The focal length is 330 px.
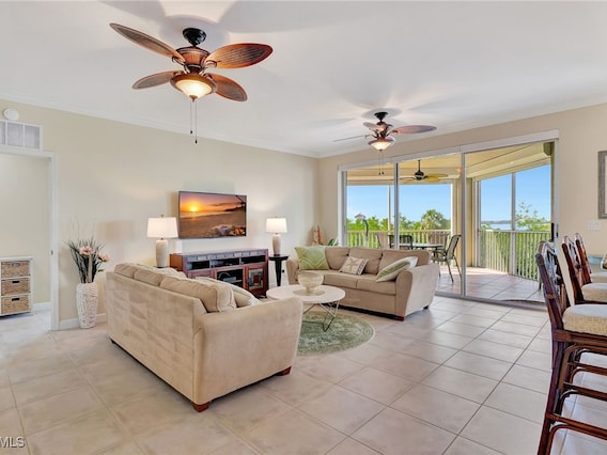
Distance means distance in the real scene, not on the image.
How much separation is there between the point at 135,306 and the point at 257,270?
288 cm

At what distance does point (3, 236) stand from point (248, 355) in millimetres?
4573

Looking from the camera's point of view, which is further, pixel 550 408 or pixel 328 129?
pixel 328 129

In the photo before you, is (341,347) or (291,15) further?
(341,347)

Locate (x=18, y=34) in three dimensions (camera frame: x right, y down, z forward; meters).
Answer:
(-2.26, -1.53, 2.54)

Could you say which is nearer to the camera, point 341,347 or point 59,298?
point 341,347

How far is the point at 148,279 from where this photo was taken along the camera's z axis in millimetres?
2804

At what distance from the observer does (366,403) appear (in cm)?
234

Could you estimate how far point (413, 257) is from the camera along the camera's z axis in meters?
4.57

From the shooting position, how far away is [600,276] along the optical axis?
3.25 m

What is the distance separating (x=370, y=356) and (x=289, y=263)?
2583 mm

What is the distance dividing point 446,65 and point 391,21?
1.03 m

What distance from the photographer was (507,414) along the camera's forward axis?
221 cm

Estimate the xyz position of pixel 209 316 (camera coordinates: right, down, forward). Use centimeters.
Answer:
(-63, 60, 220)

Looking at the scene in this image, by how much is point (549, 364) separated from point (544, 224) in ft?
11.1

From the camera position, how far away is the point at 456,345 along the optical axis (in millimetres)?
3432

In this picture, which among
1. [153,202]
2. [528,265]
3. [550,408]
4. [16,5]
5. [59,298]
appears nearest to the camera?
[550,408]

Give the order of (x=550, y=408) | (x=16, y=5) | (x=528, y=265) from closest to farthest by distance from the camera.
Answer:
(x=550, y=408) → (x=16, y=5) → (x=528, y=265)

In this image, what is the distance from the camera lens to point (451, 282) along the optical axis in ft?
22.0

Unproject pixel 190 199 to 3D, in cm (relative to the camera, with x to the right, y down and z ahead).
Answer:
(-179, -45, 517)

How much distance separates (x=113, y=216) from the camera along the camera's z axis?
4.46 meters

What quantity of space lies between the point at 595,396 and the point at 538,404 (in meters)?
0.57

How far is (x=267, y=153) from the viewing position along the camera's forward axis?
6.47 m
